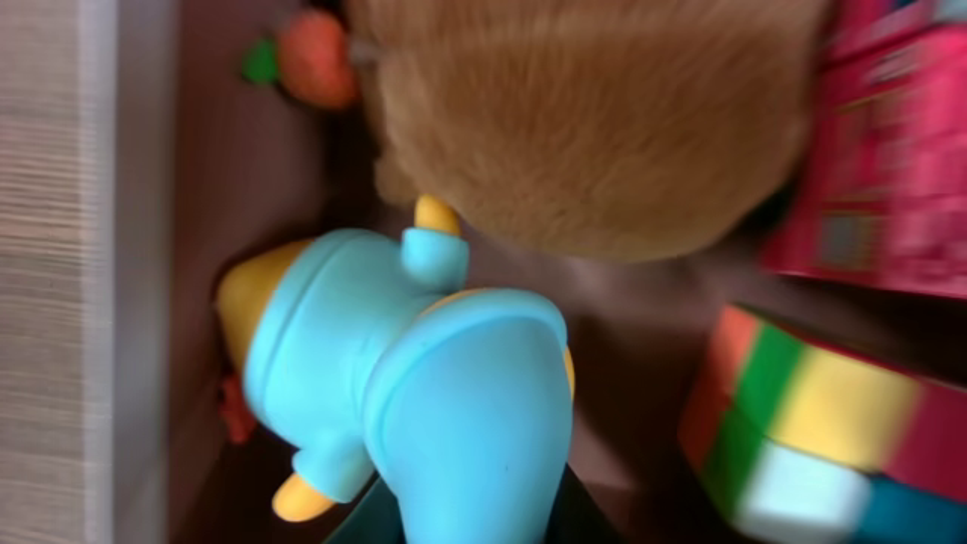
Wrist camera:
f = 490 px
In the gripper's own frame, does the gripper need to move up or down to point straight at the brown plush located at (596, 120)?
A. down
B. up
B.
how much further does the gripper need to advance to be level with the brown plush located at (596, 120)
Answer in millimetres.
19 millimetres
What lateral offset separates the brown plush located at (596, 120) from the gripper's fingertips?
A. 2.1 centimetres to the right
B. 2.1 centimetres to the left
A.
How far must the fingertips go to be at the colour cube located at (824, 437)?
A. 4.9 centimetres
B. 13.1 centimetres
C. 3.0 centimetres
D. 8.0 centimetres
D.
